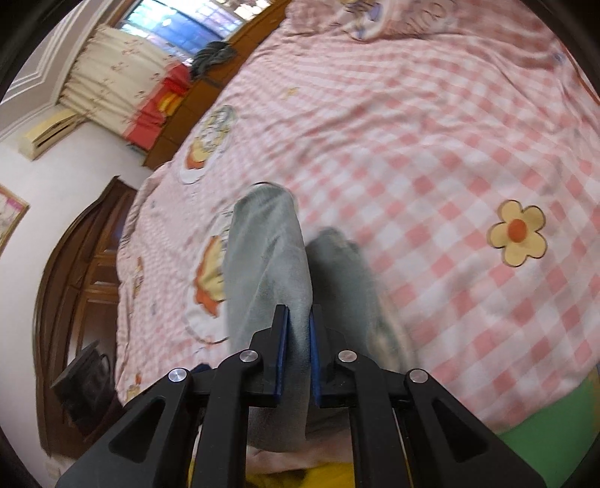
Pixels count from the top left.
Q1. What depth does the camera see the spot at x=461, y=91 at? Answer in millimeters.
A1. 173

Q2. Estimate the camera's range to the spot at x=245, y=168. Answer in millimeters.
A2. 471

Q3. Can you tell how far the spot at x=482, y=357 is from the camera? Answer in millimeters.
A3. 106

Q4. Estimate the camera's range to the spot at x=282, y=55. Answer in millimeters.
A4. 574

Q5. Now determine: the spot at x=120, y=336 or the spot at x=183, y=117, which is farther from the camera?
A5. spot at x=183, y=117

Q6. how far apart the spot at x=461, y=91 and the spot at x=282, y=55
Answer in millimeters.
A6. 675

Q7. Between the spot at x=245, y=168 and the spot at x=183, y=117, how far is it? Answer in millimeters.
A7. 1991

